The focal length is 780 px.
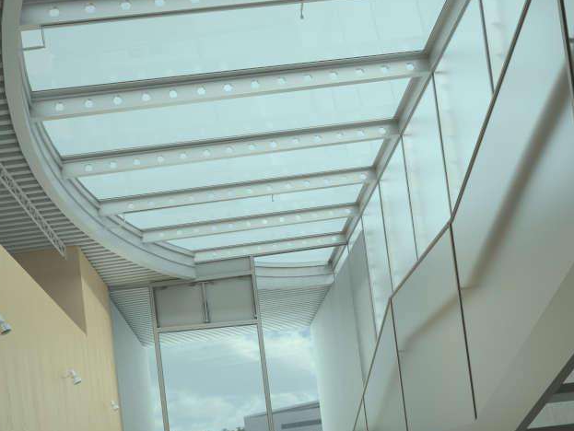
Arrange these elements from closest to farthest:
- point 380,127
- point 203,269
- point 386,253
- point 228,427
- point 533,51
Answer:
1. point 533,51
2. point 380,127
3. point 386,253
4. point 228,427
5. point 203,269

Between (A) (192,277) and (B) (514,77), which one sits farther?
(A) (192,277)

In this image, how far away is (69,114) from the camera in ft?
30.2

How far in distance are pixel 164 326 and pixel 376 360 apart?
9.94 m

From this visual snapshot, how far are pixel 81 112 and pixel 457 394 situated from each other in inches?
252

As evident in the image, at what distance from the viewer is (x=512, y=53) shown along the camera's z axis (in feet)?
10.2

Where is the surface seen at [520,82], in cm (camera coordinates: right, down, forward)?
(86, -47, 306)

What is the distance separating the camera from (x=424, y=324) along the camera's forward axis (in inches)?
179

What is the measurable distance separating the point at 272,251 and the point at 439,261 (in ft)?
38.9

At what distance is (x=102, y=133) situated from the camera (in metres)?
10.3

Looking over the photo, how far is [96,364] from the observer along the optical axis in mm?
12651

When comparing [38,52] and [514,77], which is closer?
[514,77]

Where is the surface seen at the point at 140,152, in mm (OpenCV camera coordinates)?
(-1879, -743, 10956)

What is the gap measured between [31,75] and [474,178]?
635 cm

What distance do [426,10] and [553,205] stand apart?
647 cm

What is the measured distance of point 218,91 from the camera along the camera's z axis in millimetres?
9446

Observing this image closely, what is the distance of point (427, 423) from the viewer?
4.56m

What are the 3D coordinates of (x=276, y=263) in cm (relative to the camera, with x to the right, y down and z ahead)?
(-20, 96, 1594)

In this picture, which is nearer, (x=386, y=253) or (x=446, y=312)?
(x=446, y=312)

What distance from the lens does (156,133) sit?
34.8 feet

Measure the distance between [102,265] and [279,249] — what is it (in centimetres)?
360

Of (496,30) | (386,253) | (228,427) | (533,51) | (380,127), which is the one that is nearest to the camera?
(533,51)

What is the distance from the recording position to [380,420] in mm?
5962
